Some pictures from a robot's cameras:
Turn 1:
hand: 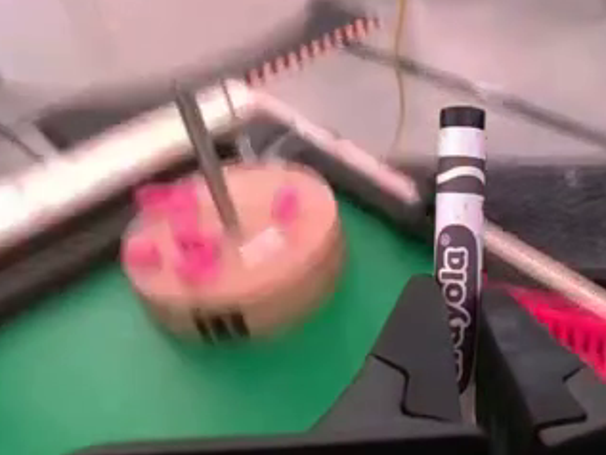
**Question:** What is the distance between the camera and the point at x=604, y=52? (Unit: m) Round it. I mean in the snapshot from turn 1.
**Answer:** 2.2 m

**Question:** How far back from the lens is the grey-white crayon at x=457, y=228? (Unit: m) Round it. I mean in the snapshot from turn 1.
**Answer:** 0.1 m

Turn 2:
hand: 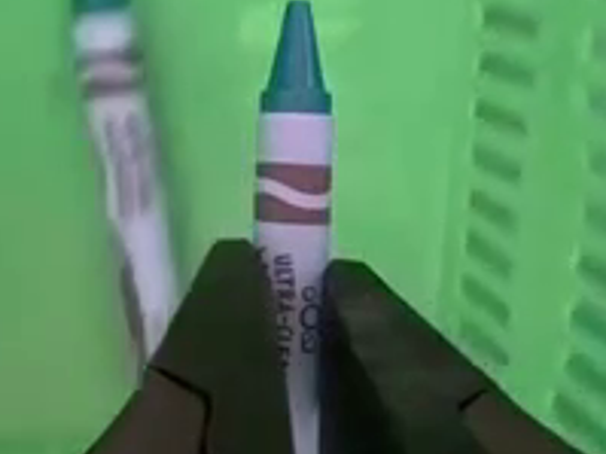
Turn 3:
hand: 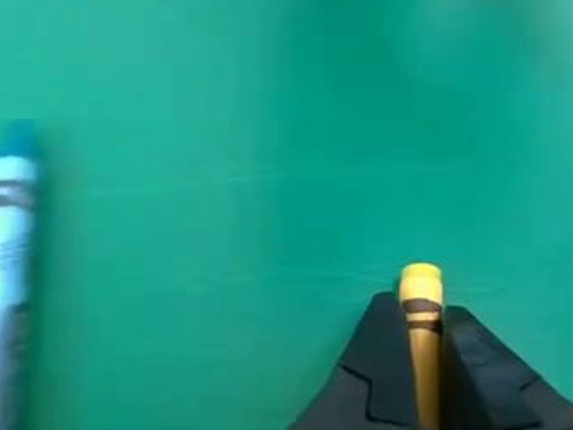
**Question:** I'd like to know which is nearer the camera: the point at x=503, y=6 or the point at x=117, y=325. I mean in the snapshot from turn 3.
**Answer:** the point at x=117, y=325

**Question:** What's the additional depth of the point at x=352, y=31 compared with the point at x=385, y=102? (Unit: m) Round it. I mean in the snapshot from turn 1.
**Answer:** 0.4 m

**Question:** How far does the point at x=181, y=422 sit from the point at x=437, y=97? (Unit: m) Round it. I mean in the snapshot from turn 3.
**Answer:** 0.1 m

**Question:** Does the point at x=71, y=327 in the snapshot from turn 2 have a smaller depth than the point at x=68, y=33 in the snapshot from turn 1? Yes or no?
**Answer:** yes

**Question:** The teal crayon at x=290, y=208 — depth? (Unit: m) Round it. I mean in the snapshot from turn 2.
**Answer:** 0.1 m

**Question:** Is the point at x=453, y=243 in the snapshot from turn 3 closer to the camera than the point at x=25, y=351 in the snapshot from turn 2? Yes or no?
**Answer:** yes

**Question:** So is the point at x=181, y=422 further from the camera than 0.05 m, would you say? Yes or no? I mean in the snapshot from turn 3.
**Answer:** yes

